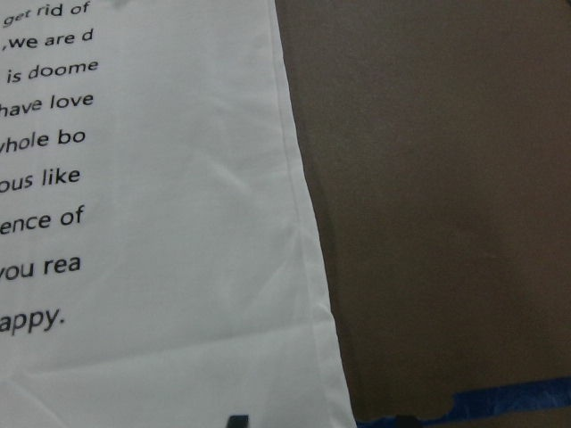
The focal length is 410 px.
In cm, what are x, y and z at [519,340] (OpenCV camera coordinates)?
(9.3, 5.1, 16.4)

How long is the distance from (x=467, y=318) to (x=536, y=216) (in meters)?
0.058

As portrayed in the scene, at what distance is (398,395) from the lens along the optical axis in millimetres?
159

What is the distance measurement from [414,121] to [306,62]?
6.6cm

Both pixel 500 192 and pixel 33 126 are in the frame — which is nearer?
pixel 500 192

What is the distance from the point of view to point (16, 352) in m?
0.171

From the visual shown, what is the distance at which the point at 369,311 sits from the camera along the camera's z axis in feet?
0.562

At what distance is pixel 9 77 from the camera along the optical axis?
22.6 centimetres

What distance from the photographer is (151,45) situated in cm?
22.6

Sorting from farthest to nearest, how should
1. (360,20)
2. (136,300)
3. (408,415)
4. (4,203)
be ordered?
(360,20) > (4,203) > (136,300) > (408,415)

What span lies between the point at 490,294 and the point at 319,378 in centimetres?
7.9

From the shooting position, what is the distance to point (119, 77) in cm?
22.1

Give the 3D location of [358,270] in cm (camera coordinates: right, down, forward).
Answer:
(3.1, 2.5, 17.8)

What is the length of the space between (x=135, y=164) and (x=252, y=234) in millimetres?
70

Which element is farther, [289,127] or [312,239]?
[289,127]

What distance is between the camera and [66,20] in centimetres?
23.7

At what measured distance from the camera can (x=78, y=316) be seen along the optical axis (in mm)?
176

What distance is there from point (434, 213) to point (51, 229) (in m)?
0.176

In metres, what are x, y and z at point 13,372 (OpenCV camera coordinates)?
(-0.112, 0.066, 0.168)

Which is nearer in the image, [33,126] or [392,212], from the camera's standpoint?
[392,212]

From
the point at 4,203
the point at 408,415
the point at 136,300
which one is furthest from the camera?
the point at 4,203

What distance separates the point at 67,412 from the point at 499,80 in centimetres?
24.9

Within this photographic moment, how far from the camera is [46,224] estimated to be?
19.2 cm
